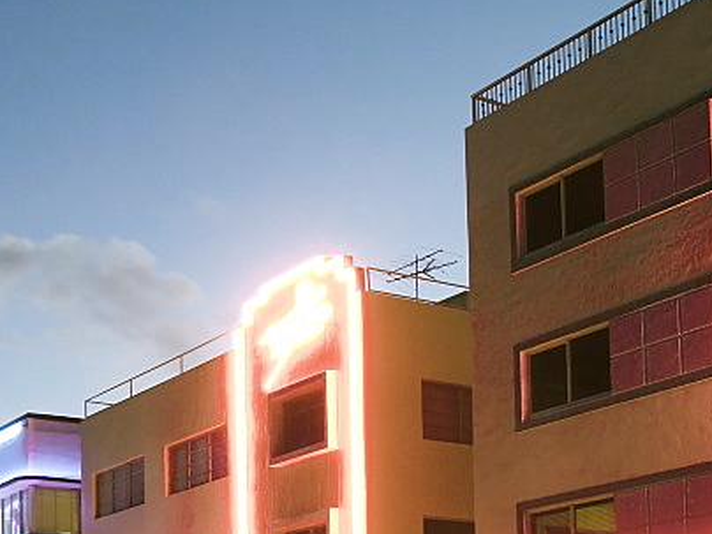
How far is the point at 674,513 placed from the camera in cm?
2416

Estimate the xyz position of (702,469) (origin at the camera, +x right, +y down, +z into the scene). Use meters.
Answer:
(5.06, 2.98, 23.78)

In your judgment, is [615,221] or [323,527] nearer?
[615,221]

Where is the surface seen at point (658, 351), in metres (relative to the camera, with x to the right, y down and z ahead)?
(4.61, 1.31, 24.93)

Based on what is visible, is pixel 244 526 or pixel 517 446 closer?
pixel 517 446

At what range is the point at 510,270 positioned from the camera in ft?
93.4

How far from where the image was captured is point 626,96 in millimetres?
26342

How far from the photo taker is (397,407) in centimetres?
3230

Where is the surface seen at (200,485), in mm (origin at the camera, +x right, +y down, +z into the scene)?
(-3688, 5171, 37649)

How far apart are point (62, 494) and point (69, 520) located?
876mm

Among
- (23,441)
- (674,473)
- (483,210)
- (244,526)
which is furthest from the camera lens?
(23,441)

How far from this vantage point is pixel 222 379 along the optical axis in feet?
122

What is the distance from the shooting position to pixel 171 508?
38.8 metres

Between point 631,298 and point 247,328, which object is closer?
point 631,298

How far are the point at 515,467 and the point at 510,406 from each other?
3.61ft

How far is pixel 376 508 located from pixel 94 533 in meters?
13.9

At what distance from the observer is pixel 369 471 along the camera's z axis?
31775 millimetres

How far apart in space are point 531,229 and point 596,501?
5123 millimetres

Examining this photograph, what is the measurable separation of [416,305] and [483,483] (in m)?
5.72

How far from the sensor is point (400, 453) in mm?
32245

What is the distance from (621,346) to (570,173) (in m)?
3.49

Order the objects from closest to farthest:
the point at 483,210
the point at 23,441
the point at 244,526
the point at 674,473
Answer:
the point at 674,473 → the point at 483,210 → the point at 244,526 → the point at 23,441

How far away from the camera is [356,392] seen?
105 ft
